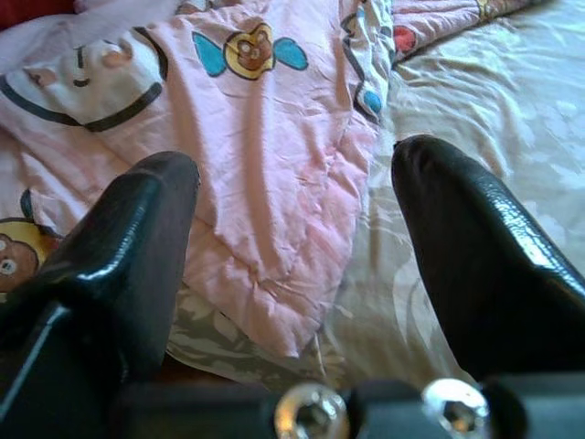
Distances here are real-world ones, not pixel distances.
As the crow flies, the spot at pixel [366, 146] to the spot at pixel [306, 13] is 21 centimeters.
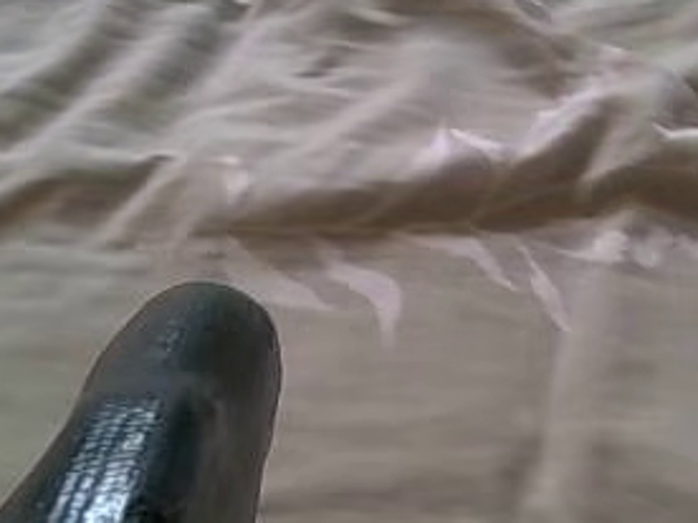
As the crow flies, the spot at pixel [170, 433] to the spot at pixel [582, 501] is 24 centimeters.
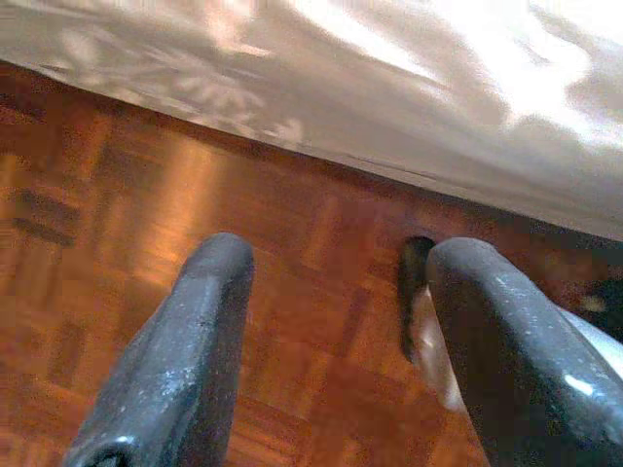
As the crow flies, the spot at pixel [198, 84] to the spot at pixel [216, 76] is 3 centimeters.
